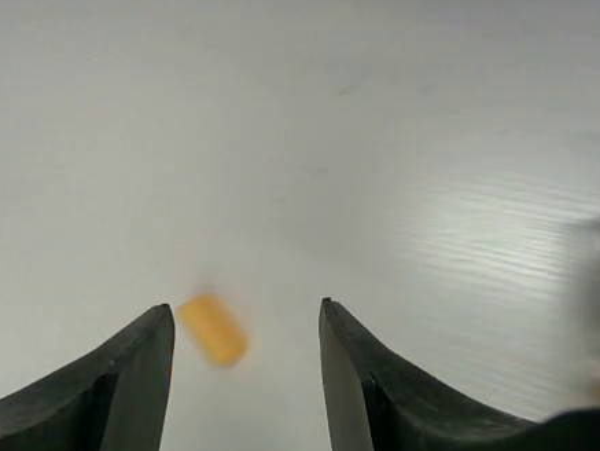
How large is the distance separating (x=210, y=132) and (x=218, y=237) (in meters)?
0.065

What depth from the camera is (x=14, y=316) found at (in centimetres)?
33.8

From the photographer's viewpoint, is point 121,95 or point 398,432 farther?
point 121,95

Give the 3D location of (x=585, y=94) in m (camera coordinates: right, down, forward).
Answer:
(0.147, -0.068, 0.291)

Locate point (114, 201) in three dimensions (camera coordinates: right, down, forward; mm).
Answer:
(-117, -15, 337)

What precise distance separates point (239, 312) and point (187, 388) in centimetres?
5.4

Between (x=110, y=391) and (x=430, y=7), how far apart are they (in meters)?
0.293

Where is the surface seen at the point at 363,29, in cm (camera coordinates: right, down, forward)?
(3.6, -11.4, 32.2)

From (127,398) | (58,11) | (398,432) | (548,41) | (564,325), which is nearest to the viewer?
(398,432)

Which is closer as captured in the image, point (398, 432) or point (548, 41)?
point (398, 432)

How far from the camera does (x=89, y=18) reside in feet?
1.195

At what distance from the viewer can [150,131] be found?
340 millimetres

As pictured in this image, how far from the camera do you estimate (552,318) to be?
276 mm

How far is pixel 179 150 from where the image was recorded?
0.334m

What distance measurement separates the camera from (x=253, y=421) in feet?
0.973

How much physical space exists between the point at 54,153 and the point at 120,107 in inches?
2.17

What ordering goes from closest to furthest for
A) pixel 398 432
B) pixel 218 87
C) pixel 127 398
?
pixel 398 432, pixel 127 398, pixel 218 87

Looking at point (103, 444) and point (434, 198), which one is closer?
point (103, 444)

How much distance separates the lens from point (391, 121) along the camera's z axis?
310 mm

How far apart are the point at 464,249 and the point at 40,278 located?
0.851ft

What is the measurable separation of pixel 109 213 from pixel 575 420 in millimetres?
333

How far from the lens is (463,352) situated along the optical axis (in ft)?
0.923

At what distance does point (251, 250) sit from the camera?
314 mm
